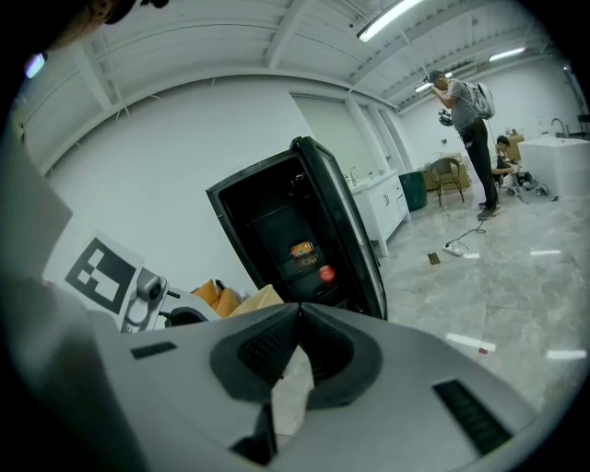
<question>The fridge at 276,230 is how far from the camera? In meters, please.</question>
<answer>0.758 meters</answer>
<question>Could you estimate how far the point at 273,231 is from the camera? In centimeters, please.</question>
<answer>75.5 centimeters</answer>
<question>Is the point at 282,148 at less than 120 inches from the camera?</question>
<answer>yes</answer>
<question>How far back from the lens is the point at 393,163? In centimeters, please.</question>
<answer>292.4 centimeters</answer>
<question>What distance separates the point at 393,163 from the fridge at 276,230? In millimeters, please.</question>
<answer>3731 millimeters</answer>
